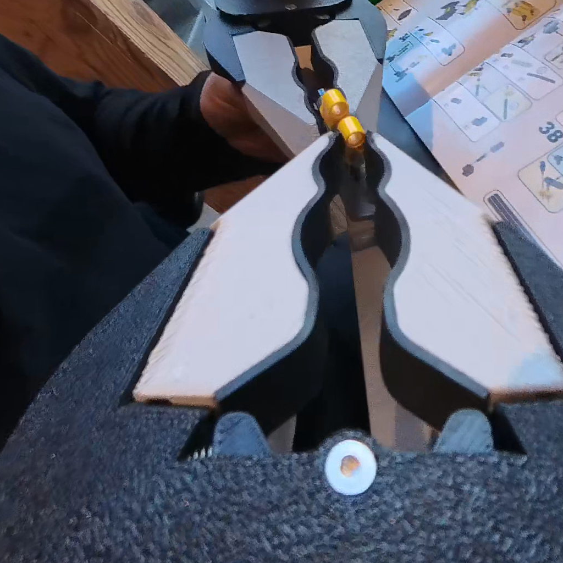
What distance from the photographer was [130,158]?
390 millimetres

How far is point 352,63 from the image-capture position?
0.577ft

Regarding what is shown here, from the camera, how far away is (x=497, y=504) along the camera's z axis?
52 millimetres

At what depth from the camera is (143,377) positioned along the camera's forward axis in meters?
0.074

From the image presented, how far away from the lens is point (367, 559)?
51mm

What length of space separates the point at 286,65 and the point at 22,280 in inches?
6.42

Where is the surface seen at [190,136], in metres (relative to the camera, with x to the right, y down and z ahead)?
(-0.070, -0.120, 0.351)

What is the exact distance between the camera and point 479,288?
3.07 inches

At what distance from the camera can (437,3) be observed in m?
0.296

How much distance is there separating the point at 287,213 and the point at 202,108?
0.809 ft

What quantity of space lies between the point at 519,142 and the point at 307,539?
211 mm

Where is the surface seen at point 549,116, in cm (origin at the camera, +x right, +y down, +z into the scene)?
(13.6, -8.3, 19.3)

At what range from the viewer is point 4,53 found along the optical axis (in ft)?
1.123
